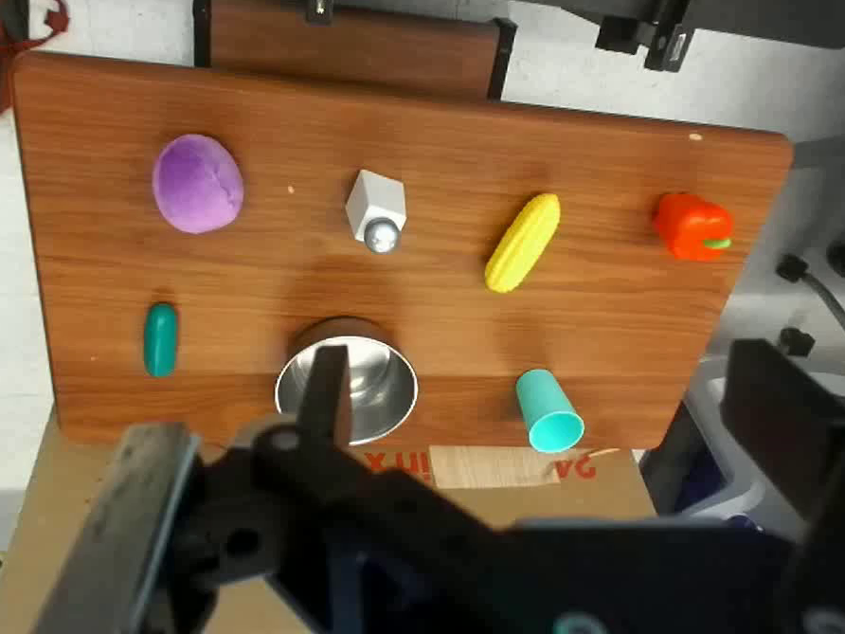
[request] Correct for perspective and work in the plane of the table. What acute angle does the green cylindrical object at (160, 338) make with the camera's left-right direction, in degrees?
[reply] 79
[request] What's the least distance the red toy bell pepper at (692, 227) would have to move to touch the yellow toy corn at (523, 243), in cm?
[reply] 9
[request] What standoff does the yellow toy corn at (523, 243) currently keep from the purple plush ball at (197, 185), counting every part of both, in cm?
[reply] 21
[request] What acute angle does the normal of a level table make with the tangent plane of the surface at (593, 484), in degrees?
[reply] 13
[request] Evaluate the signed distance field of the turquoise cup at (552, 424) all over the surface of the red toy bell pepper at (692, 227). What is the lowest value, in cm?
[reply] 16
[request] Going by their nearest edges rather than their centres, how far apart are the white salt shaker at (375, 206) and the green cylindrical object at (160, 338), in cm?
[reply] 16
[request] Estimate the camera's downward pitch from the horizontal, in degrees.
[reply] 53
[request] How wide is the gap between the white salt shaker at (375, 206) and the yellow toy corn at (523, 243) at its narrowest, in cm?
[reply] 10
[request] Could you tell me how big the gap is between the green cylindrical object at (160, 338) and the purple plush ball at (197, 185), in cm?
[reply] 10
